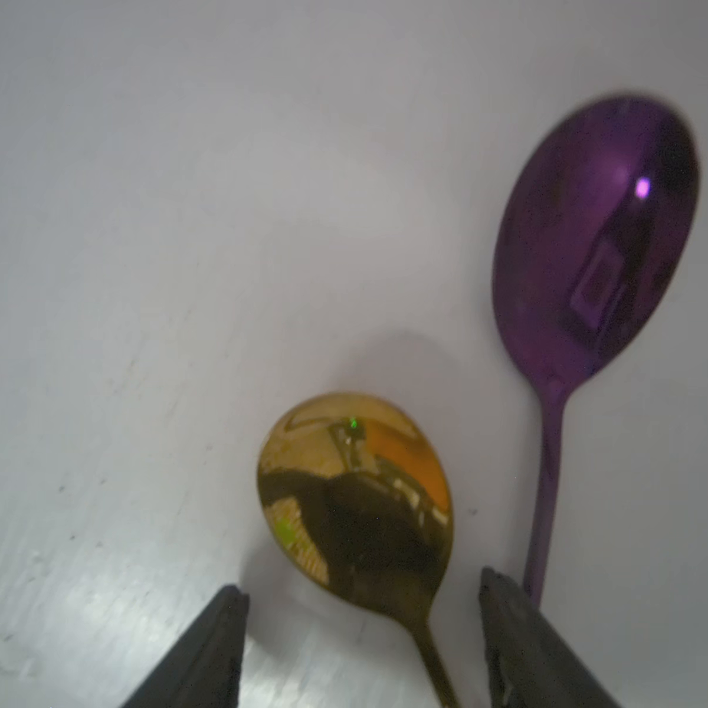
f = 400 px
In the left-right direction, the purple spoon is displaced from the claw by 5 cm right.
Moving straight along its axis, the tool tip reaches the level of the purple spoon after 3 cm.
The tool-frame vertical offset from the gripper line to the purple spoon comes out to 7 cm up.
